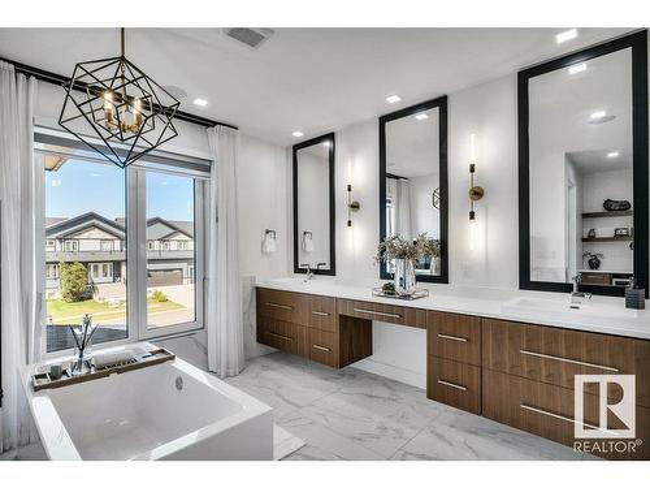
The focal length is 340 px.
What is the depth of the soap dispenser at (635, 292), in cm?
206.1
